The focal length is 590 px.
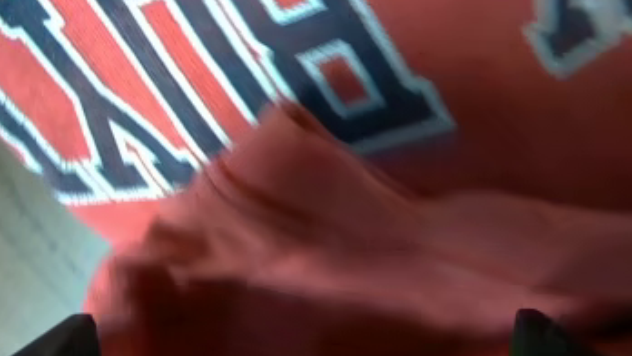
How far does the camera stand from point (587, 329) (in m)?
0.12

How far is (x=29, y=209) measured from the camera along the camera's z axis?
19.9 centimetres

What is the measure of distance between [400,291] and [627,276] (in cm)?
4.3

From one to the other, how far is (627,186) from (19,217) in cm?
18.5

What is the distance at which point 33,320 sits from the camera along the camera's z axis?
8.41 inches

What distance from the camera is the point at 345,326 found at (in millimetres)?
131

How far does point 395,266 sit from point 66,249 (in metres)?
0.13

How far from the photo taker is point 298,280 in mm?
125

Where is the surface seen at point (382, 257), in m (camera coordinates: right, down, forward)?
(0.013, 0.016, 0.121)

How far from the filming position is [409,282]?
124mm

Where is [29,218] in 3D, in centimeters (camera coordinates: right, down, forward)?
(-9.8, 1.4, 20.1)

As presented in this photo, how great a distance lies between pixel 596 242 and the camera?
110 millimetres

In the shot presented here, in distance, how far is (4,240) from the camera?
0.21 meters

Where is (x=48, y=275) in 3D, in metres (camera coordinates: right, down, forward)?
(-0.094, 0.034, 0.206)

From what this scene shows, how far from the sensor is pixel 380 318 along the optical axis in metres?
0.13
